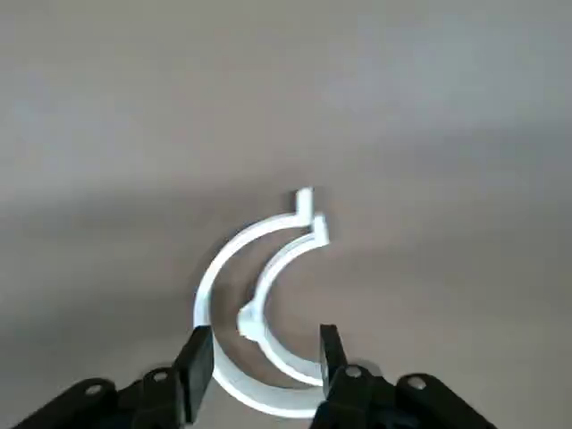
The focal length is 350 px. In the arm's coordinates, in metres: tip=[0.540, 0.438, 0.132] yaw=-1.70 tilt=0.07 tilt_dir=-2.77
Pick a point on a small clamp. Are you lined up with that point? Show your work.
Small clamp: pixel (278, 260)
Going straight down, the gripper lands at: (271, 262)
Error right in the picture: about 0.005 m
Error up in the picture: about 0.001 m
Picture right, in the arm's axes = (cos(yaw), sin(yaw)) = (cos(-1.70), sin(-1.70)) = (-0.129, -0.992)
Picture up, in the arm's axes = (-sin(yaw), cos(yaw)) = (0.992, -0.129)
Move = error right * picture right + error up * picture up = 0.005 * (-0.129, -0.992) + 0.001 * (0.992, -0.129) = (0.000, -0.005) m
Goal = tip + move = (0.540, 0.438) + (0.000, -0.005) = (0.540, 0.433) m
Length of the move = sqrt(0.000^2 + (-0.005)^2) = 0.005 m
Lined up (within 0.02 m)? 0.005 < 0.02, so yes
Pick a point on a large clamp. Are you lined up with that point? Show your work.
Large clamp: pixel (209, 276)
Going straight down, the gripper lands at: (271, 262)
Error right in the picture: about -0.047 m
Error up in the picture: about -0.010 m
Picture right, in the arm's axes = (cos(yaw), sin(yaw)) = (cos(-1.70), sin(-1.70)) = (-0.129, -0.992)
Picture up, in the arm's axes = (-sin(yaw), cos(yaw)) = (0.992, -0.129)
Move = error right * picture right + error up * picture up = -0.047 * (-0.129, -0.992) + (-0.010) * (0.992, -0.129) = (-0.004, 0.048) m
Goal = tip + move = (0.540, 0.438) + (-0.004, 0.048) = (0.536, 0.486) m
Length of the move = sqrt((-0.004)^2 + 0.048^2) = 0.048 m
Lined up (within 0.02 m)? 0.048 >= 0.02, so no
